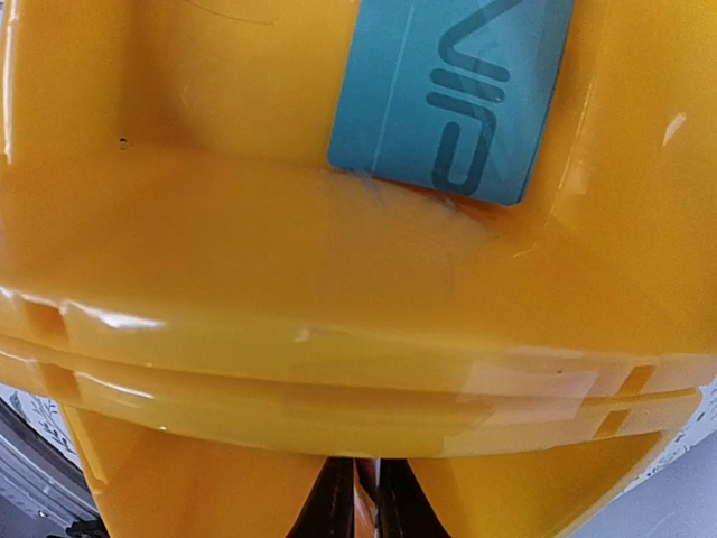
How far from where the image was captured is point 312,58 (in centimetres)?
9.2

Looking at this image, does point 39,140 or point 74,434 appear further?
point 74,434

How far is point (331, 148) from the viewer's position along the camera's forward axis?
9.1cm

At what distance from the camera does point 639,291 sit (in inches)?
3.05

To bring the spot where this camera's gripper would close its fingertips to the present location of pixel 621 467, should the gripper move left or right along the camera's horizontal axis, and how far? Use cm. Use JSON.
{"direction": "right", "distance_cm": 6.3}

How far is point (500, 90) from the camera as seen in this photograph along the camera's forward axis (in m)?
0.086

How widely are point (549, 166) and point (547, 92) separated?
3.0cm

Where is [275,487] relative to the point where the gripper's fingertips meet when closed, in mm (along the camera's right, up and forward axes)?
(-35, -35, 39)

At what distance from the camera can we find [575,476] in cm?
8.4

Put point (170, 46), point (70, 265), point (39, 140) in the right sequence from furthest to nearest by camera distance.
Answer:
point (170, 46)
point (39, 140)
point (70, 265)

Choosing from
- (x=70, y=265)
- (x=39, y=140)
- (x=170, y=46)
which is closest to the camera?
(x=70, y=265)

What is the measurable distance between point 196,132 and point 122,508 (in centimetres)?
13.6

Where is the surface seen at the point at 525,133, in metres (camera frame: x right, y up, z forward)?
(0.044, 0.036, 0.091)

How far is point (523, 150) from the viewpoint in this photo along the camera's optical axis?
94 mm

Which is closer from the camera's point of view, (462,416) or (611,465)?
(462,416)

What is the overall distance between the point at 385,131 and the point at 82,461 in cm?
15.4

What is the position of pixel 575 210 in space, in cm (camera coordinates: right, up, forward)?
(6.9, 1.8, 10.8)

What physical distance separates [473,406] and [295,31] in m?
0.097

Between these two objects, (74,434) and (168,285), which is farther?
(74,434)

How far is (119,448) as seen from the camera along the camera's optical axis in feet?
0.384

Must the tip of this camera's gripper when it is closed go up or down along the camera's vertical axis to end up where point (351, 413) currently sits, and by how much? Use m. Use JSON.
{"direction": "up", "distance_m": 0.034}

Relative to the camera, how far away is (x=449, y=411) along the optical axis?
47 millimetres

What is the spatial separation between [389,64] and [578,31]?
0.217ft

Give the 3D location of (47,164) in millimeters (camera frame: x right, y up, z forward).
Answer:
(-74, 24, 67)

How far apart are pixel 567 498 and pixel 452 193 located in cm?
9.4

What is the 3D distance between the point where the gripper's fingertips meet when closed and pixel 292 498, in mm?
59

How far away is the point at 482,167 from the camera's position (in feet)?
0.312
